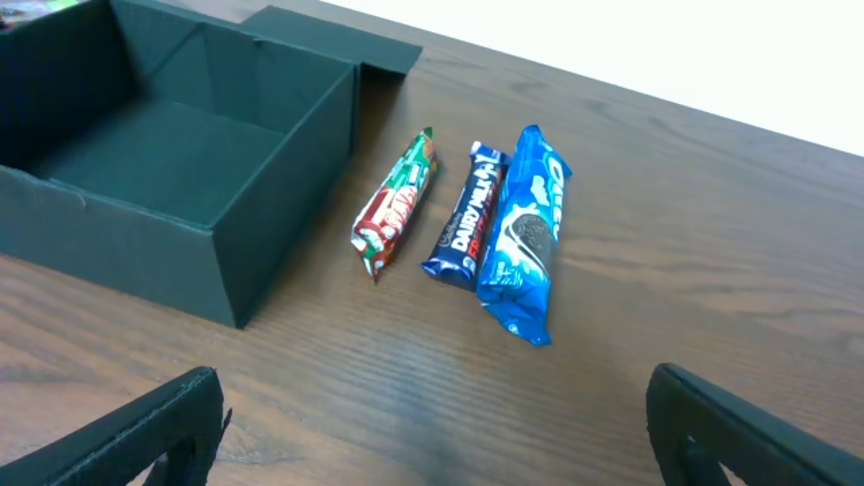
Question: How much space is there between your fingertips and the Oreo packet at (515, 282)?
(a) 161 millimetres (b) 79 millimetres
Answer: (a)

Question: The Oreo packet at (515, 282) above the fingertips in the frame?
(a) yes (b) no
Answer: (a)

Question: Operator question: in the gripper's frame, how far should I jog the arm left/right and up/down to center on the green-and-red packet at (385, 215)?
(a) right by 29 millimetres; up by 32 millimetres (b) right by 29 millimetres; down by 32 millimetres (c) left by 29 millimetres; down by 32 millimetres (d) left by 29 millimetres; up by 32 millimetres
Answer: (c)

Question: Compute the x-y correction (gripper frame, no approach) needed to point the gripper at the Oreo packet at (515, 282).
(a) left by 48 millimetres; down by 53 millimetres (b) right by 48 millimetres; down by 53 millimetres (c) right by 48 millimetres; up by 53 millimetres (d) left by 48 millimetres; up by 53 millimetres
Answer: (b)

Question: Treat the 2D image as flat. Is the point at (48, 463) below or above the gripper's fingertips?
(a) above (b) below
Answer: (b)

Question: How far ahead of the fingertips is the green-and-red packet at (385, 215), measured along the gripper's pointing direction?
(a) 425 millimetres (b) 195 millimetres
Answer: (b)

